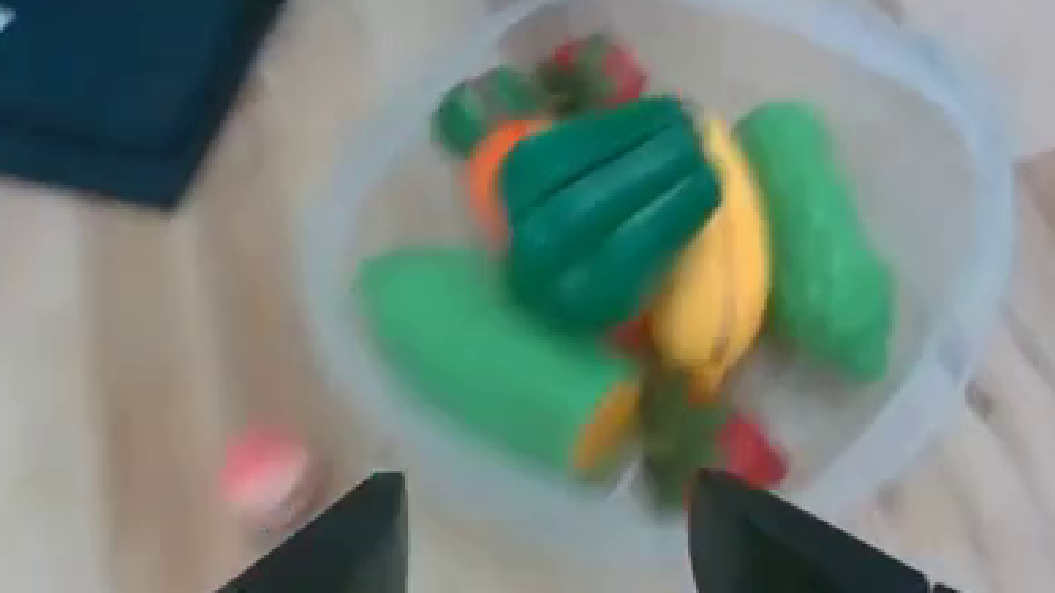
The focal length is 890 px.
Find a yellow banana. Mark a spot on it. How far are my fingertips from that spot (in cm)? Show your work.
Where the fingertips would meet: pixel (556, 505), depth ~ 10.9 cm
Yellow banana: pixel (711, 308), depth ~ 22.8 cm
Forward = object depth - fingertip depth = 22.8 - 10.9 = 11.9 cm
Right of the fingertips ~ 5.2 cm
Down from the fingertips ~ -3.0 cm
Total distance = sqrt(forward**2 + right**2 + down**2) = sqrt(11.9**2 + 5.2**2 + (-3.0)**2) = 13.3 cm
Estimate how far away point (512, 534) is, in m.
0.253
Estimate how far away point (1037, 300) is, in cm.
25.1
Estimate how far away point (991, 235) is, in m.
0.218
